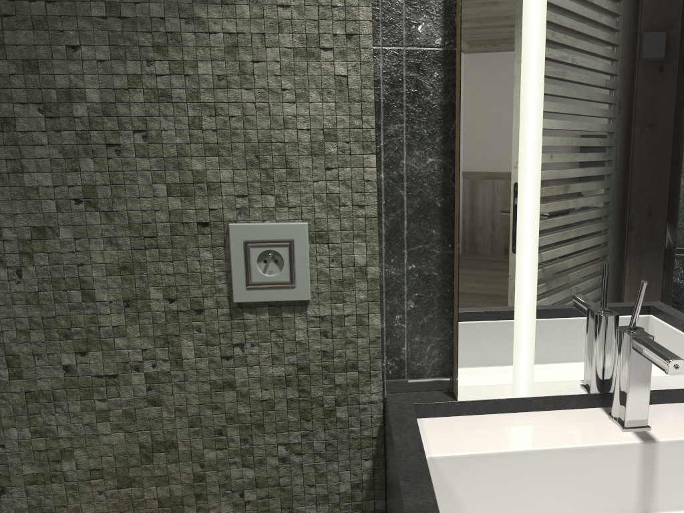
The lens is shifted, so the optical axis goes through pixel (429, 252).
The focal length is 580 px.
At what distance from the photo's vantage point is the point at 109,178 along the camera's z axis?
35.3 inches

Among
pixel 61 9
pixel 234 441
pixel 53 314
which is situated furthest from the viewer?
pixel 234 441

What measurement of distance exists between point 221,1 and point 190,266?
1.34ft

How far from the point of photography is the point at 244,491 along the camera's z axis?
3.32 feet

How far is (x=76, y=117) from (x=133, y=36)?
15 centimetres

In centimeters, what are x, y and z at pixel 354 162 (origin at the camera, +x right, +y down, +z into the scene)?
(-12, -14, 94)

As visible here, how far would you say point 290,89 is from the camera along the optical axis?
91 cm

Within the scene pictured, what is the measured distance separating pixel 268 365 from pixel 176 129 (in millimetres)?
406

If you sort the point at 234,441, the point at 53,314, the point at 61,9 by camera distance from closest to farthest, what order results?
the point at 61,9 < the point at 53,314 < the point at 234,441

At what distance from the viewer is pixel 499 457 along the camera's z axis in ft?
2.89

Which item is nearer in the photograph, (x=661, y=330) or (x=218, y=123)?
(x=218, y=123)

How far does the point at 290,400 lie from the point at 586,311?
1.73 ft

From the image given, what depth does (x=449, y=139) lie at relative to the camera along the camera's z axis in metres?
0.96

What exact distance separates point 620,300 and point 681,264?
0.40ft

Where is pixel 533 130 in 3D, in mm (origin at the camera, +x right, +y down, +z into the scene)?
(165, -193, 926)

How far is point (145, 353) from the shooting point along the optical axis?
0.95m

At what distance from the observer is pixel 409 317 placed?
100 cm

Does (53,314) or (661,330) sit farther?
(661,330)

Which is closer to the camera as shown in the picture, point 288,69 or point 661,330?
point 288,69

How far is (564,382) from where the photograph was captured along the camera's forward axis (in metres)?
1.01

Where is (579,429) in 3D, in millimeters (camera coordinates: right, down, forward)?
(244, 288, 950)

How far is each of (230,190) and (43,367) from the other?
0.41 meters

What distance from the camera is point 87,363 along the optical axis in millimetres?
940
